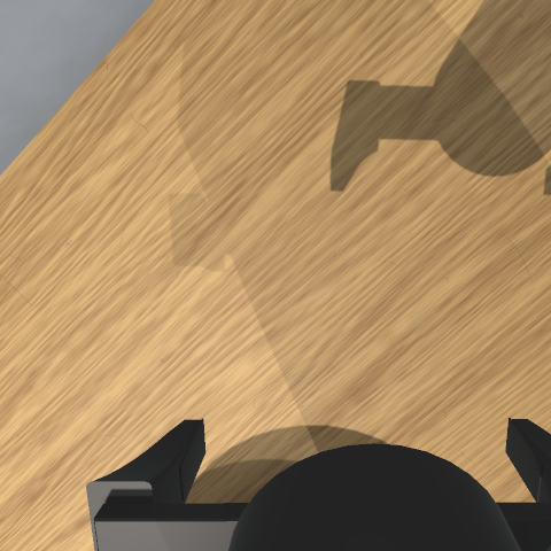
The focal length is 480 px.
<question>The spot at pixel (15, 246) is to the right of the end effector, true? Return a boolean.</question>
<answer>False</answer>
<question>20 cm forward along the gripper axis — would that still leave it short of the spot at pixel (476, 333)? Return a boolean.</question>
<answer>False</answer>
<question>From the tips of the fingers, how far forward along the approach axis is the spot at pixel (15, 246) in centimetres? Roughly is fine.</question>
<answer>13</answer>
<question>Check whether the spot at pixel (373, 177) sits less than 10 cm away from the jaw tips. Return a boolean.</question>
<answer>False</answer>
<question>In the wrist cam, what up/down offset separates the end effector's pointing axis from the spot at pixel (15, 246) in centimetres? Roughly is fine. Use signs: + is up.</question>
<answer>+4</answer>
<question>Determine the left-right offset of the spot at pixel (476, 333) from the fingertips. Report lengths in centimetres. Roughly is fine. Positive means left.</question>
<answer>-8</answer>
